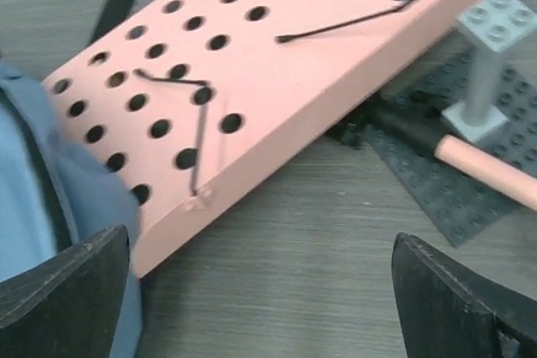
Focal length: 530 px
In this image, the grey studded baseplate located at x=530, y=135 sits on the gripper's right.
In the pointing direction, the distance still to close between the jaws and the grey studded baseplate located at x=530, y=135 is 7.9 in.
